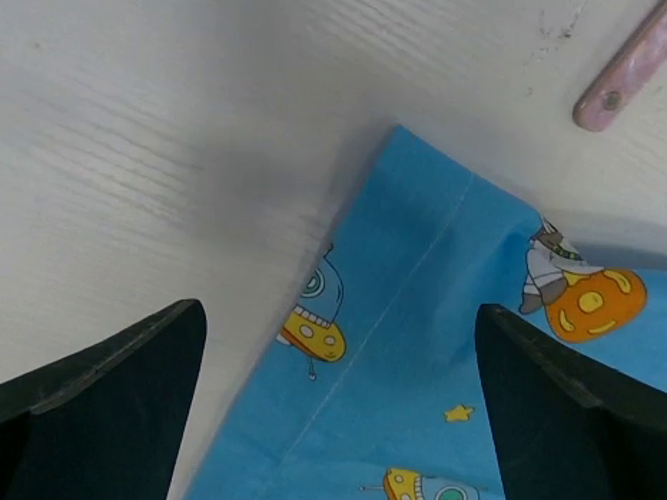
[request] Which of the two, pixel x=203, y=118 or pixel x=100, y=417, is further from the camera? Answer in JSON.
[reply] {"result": "pixel x=203, y=118"}
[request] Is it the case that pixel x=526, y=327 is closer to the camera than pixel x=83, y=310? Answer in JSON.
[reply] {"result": true}
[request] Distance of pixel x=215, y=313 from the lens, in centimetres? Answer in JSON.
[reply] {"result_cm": 20.5}
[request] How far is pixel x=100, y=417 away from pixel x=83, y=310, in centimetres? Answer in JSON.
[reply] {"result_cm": 11.8}
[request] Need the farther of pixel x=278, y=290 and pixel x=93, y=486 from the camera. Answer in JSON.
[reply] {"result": "pixel x=278, y=290"}
